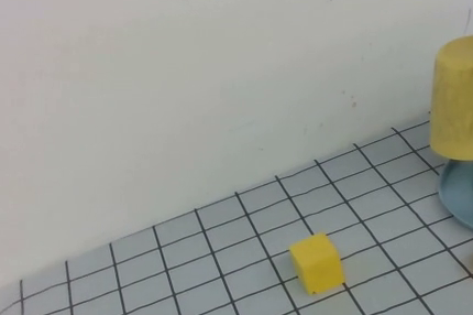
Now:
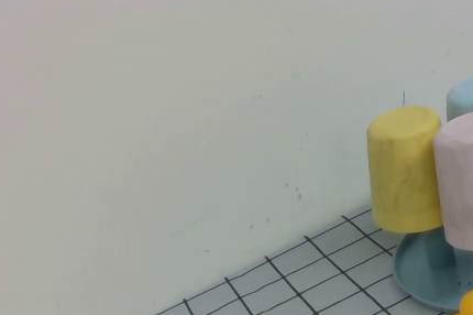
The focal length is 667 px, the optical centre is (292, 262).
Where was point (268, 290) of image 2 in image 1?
[317, 193]
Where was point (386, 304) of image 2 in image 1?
[429, 221]
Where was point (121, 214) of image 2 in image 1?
[188, 107]
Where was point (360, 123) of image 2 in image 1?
[423, 37]
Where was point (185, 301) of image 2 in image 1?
[237, 194]
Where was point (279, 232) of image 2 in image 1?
[331, 138]
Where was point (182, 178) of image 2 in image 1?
[247, 78]
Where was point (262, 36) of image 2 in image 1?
out of view
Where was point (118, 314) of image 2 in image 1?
[175, 200]
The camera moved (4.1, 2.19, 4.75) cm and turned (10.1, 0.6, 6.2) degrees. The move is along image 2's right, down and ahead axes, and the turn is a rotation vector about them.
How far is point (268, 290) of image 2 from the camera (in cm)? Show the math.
In image 1: (317, 193)
Lens distortion: small
Without the rotation = (317, 193) rotated by (-10.1, -0.6, -6.2) degrees = (309, 309)
Disparity in x = 309 - 268 = 41 px
Pixels from centre = 309 - 292 = 17 px
Depth = (focal length * move right - pixels from centre * move ahead) / disparity = (667 * 4.1 - 17 * 4.75) / 41 = (2734.7 - 80.75) / 41 = 2653.95 / 41 = 64.7 cm
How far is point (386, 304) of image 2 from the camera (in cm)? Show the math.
In image 1: (429, 221)
Lens distortion: small
Without the rotation = (429, 221) rotated by (-10.1, -0.6, -6.2) degrees = (423, 324)
Disparity in x = 423 - 386 = 37 px
Pixels from centre = 423 - 292 = 131 px
Depth = (focal length * move right - pixels from centre * move ahead) / disparity = (667 * 4.1 - 131 * 4.75) / 37 = (2734.7 - 622.25) / 37 = 2112.45 / 37 = 57.1 cm
